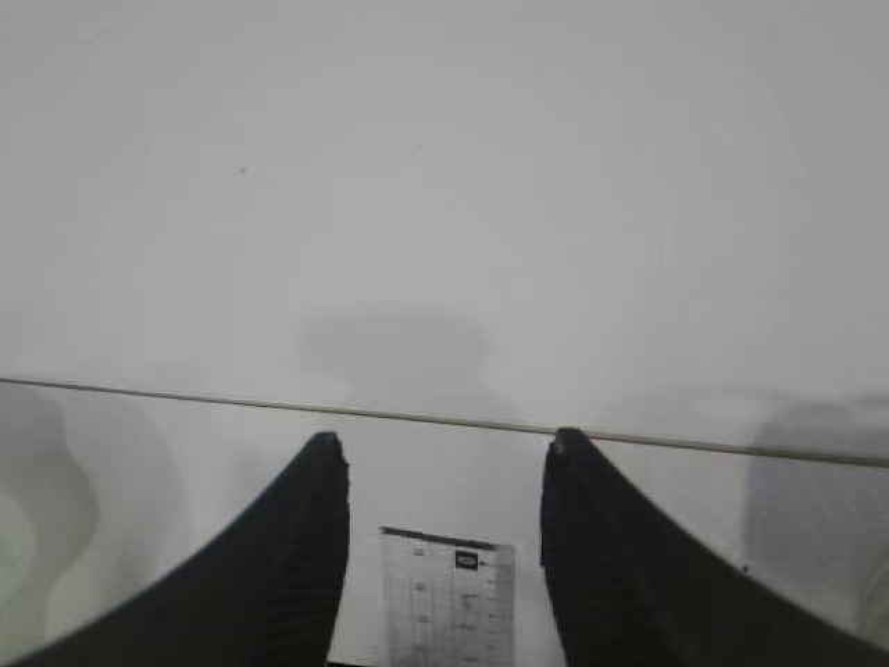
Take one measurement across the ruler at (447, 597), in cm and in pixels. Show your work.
True span ≈ 2.9 cm
Edges: (385, 597), (513, 597)
Span in the image = 513 - 385 = 128 px
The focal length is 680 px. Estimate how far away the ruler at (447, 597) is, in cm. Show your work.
Distance from the camera = focal length * true span / span in the image = 680 * 2.9 / 128 = 15.4 cm
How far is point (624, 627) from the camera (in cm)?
7.5
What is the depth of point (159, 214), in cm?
43.4
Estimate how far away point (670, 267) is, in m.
0.361
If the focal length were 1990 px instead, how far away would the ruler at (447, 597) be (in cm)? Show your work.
Distance from the camera = focal length * true span / span in the image = 1990 * 2.9 / 128 = 45.1 cm
